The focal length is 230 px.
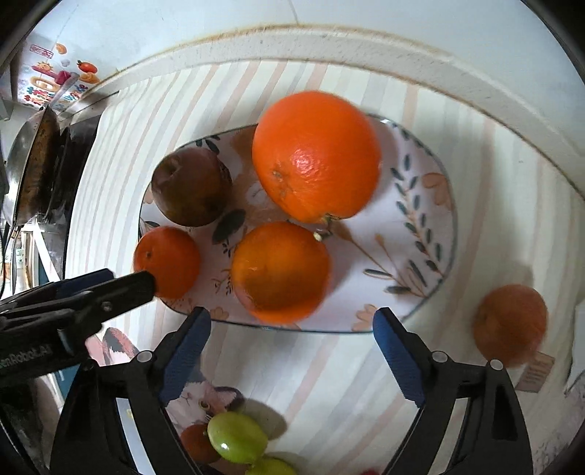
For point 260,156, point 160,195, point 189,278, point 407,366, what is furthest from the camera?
point 189,278

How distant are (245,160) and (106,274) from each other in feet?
0.512

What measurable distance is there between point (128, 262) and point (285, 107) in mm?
266

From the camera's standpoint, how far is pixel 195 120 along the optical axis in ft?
0.708

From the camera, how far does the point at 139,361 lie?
0.212 ft

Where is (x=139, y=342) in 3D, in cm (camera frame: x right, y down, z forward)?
(-20.2, 12.7, 23.4)

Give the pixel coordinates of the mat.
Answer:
(494, 164)

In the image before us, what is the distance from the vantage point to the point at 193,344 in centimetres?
9.0

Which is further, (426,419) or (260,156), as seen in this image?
(260,156)

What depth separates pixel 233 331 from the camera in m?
0.194

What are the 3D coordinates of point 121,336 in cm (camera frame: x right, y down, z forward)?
(-25.2, 13.2, 24.7)

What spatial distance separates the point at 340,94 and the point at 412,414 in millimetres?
310

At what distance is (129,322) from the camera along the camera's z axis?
0.239 meters

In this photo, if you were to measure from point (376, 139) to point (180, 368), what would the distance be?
5.68 inches

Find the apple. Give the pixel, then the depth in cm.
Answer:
(192,186), 14.2 cm

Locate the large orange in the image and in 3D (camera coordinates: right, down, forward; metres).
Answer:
(316, 157), at (0.012, -0.042, 0.100)

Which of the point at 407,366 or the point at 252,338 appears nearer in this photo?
the point at 407,366

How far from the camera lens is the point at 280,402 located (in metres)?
0.180

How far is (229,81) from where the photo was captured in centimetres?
20.6

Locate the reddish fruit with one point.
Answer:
(510, 323)

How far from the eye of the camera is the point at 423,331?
0.493 feet
